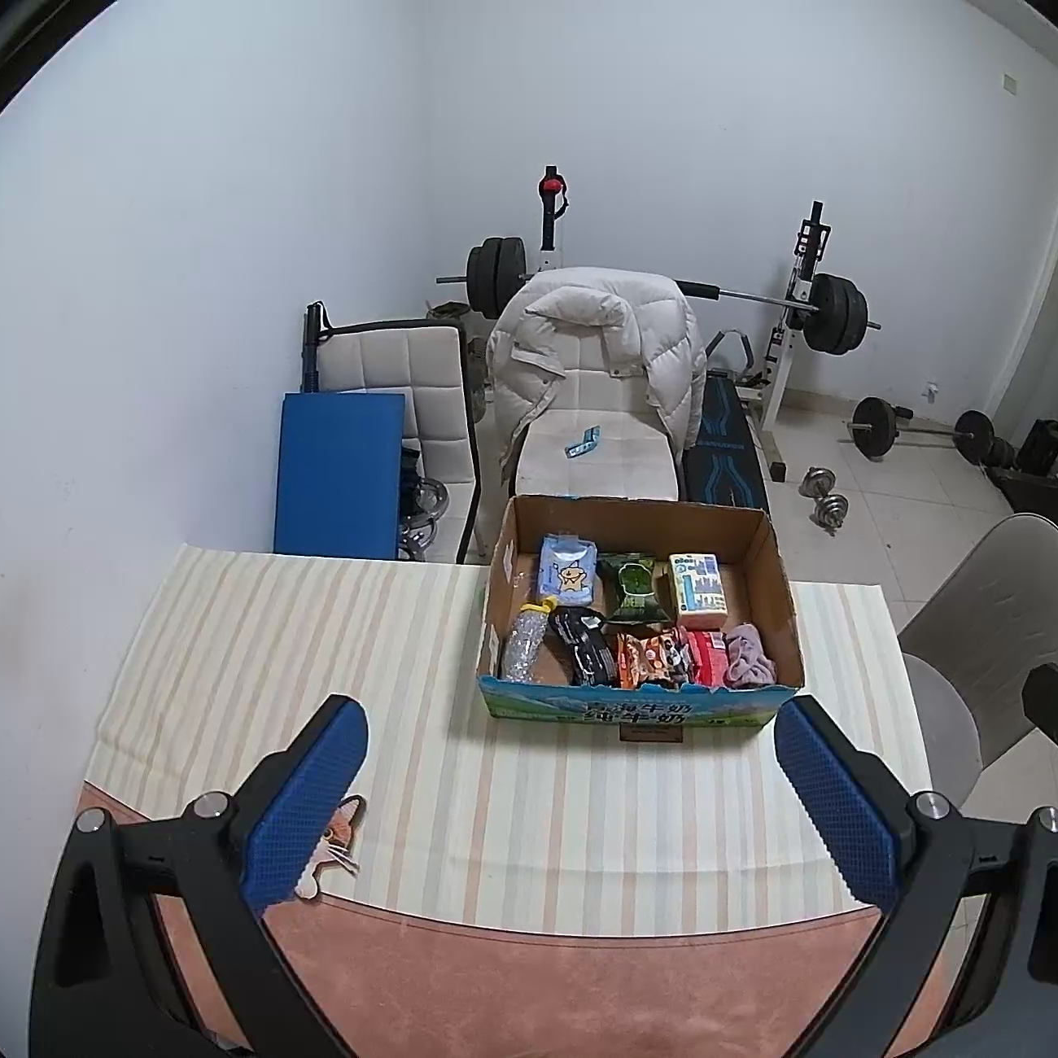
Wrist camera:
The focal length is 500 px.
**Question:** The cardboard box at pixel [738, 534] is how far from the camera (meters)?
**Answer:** 0.645 meters

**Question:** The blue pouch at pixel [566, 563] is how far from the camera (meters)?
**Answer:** 0.646 meters

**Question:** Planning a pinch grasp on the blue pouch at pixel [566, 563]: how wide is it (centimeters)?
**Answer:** 7.1 centimeters

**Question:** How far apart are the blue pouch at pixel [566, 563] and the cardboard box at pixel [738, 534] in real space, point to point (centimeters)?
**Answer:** 23.2 centimeters

